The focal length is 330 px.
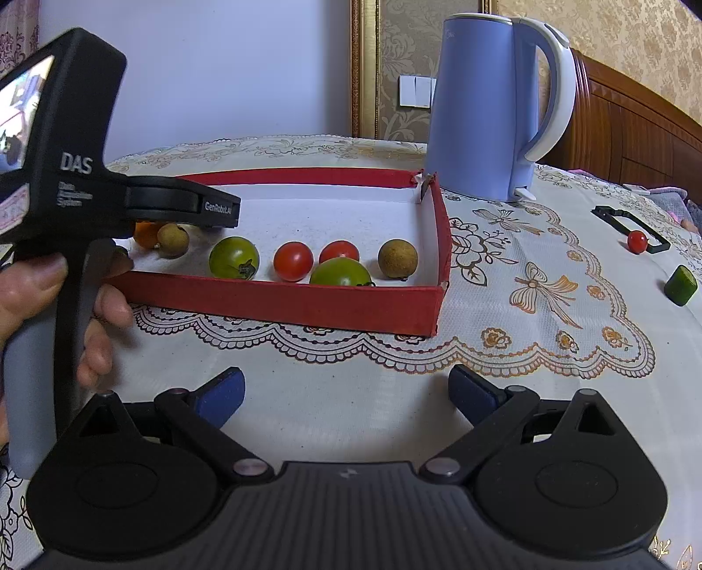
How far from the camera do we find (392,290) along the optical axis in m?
0.161

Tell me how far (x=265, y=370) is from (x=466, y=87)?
348 millimetres

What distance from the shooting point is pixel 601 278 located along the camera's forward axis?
0.225m

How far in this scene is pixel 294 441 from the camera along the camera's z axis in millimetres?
131

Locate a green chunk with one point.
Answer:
(680, 285)

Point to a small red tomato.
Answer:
(637,241)

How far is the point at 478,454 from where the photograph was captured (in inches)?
2.35

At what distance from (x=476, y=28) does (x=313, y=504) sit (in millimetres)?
412

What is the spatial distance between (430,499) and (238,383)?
9.9 centimetres

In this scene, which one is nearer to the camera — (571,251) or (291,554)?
(291,554)

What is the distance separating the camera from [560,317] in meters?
0.191

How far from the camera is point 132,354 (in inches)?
6.58

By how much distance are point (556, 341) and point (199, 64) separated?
3.595 feet

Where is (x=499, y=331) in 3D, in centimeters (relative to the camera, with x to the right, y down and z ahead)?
(9.1, 2.3, 18.2)

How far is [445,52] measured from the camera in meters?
0.303

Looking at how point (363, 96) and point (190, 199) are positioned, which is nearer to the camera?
point (190, 199)

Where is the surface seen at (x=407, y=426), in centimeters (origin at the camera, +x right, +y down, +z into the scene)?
(2.7, 5.9, 13.7)

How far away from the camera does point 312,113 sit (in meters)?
0.868

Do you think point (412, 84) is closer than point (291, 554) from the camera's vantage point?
No
